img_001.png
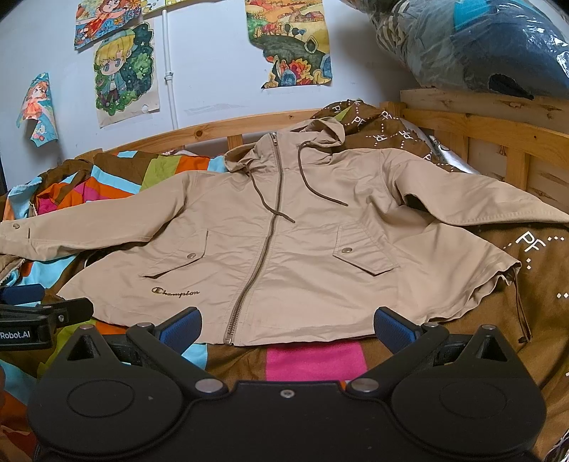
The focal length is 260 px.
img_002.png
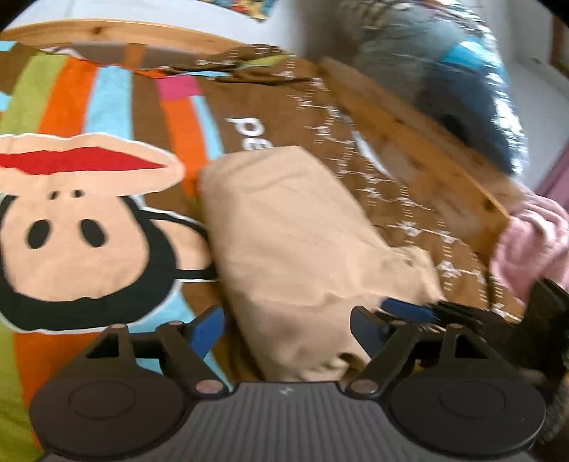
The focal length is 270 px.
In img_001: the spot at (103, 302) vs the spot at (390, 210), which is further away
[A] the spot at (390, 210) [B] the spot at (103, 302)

[A]

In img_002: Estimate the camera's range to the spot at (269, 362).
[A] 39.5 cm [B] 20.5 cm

[B]

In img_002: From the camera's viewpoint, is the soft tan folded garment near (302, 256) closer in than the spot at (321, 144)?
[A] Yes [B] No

[A]

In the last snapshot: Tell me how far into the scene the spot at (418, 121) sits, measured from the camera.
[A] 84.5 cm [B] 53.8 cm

[B]

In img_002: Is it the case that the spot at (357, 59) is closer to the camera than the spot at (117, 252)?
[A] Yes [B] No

[B]

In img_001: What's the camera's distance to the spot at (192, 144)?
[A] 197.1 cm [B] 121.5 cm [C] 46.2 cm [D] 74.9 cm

[D]

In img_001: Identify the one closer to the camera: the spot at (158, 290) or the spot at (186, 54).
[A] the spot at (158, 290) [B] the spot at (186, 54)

[A]

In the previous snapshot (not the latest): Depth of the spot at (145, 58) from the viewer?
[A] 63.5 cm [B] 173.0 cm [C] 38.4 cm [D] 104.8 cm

[A]

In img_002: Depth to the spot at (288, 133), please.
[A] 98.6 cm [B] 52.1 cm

[B]

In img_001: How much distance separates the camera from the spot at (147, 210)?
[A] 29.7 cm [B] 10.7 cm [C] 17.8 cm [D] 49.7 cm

[D]

